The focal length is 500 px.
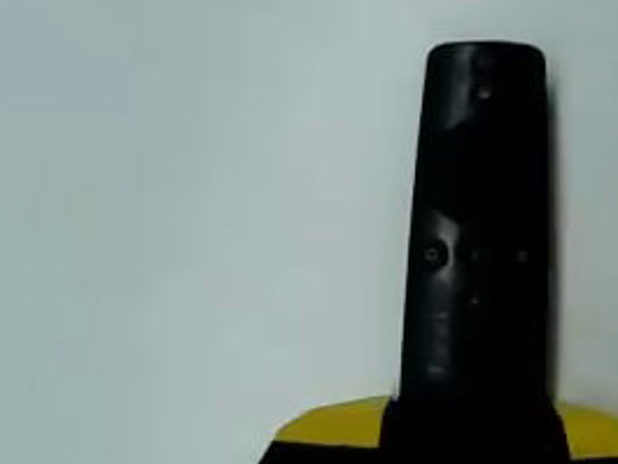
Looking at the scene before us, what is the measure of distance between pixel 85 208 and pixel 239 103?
81mm

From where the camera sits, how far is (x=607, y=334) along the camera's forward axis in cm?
11.7

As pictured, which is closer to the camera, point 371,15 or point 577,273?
point 577,273

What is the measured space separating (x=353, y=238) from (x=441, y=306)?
42 millimetres

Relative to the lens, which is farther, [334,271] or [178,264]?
[178,264]

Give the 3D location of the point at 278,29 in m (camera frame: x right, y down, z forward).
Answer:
(-0.015, -0.076, 0.180)

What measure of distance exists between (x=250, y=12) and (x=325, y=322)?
0.408 ft

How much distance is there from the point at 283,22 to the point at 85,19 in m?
0.127

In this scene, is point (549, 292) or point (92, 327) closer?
point (549, 292)

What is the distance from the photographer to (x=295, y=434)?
9.4cm

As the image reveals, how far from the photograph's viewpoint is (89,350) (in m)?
0.177

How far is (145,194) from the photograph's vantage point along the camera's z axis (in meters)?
0.182

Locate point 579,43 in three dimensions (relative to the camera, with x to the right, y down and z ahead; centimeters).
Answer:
(8.8, -6.3, 13.7)

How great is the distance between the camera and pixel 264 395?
0.488 ft

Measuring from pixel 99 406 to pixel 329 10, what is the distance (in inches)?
6.87

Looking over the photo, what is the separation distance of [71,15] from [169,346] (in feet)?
0.620

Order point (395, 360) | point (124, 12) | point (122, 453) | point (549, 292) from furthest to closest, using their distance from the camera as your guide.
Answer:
point (124, 12), point (122, 453), point (395, 360), point (549, 292)

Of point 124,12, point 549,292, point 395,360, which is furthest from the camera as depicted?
point 124,12

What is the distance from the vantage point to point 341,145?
0.519 ft

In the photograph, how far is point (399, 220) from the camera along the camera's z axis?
14.6 cm

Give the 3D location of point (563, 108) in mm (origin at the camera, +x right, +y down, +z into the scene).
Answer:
(78, -38, 135)

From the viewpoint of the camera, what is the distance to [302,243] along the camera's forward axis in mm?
155

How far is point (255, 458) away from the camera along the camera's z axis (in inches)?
5.73
